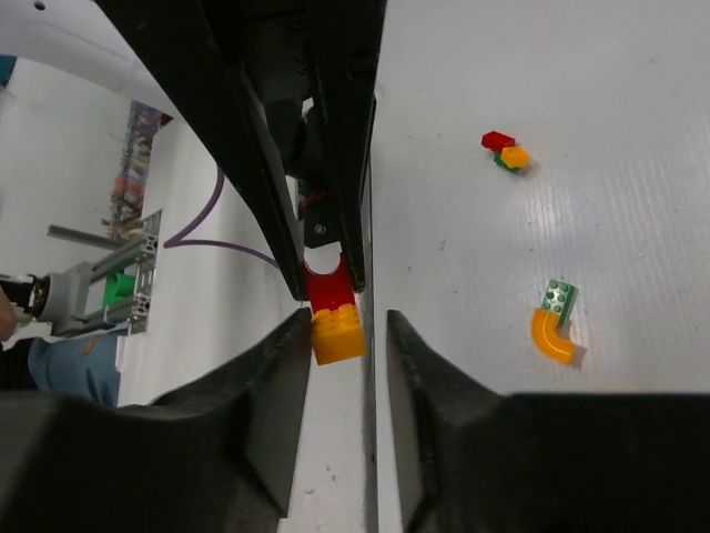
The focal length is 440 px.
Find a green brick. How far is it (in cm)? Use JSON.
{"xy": [558, 300], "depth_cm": 31.7}
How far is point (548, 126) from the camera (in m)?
0.365
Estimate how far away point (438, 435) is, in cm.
4.5
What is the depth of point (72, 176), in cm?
202.0
